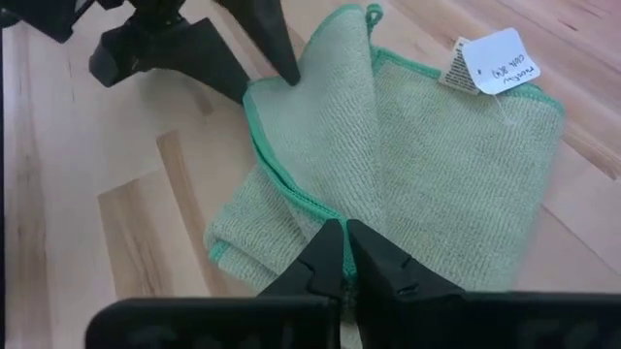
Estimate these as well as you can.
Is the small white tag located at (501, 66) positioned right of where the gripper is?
Yes
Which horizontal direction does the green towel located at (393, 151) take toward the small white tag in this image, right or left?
Right
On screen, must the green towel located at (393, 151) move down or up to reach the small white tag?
Up
